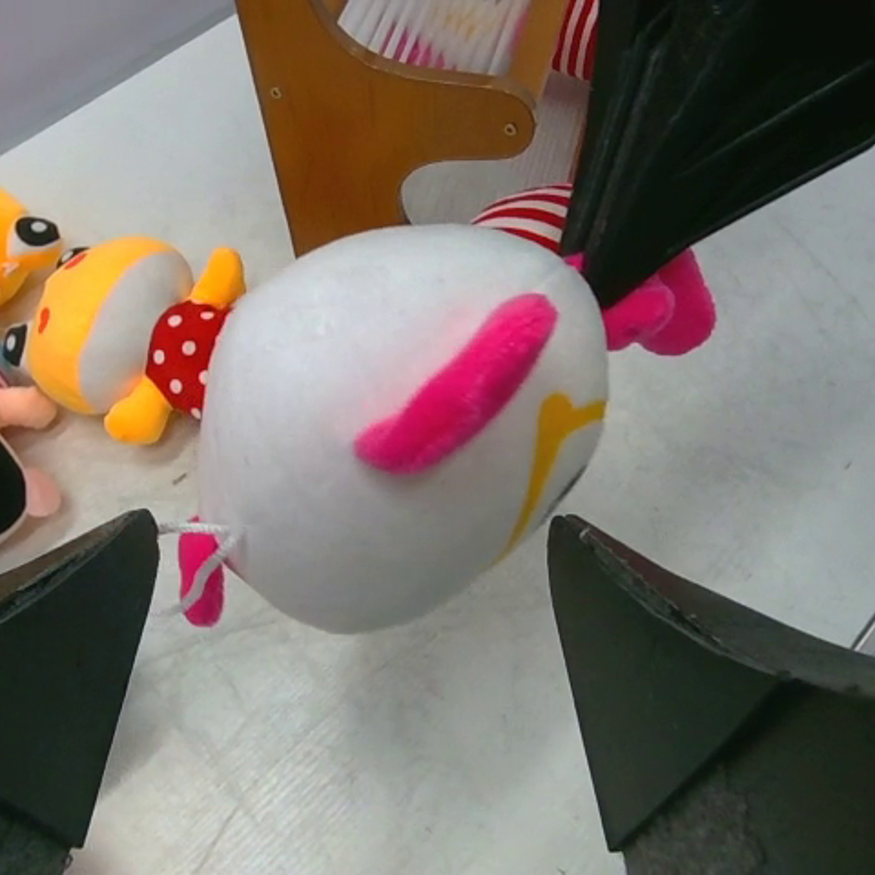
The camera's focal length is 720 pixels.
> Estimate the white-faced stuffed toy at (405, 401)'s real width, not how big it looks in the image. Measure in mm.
88 millimeters
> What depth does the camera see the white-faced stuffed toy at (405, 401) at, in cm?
13.5 centimeters
